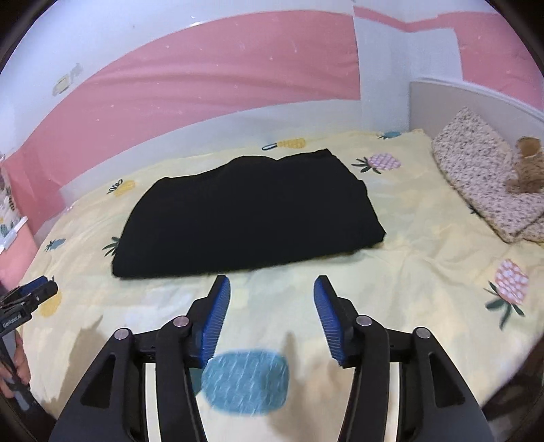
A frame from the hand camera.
Q1. Which one is deeper in the image, the point at (243,122) or the point at (292,278)?
A1. the point at (243,122)

Q2. Which one is deeper in the image, the point at (401,91) or the point at (399,264)?
A2. the point at (401,91)

Q3. The point at (130,167) closer than 200cm to the lens?
A3. yes

Q4. the depth at the point at (270,169)? [centimeters] Roughly is fine.
A4. 42cm

Q5. Give the depth of the point at (338,270) relative to the camera. [centimeters] Roughly is fine.
A5. 31cm

Q6. What is the distance between the point at (338,270) and the point at (292,278), measured point to point? [centimeters] Roughly is fine.
A6. 7cm

Q7. Using depth, how far is the point at (401,91) from the point at (270,169)? [centimeters] Roughly is fine.
A7. 91cm

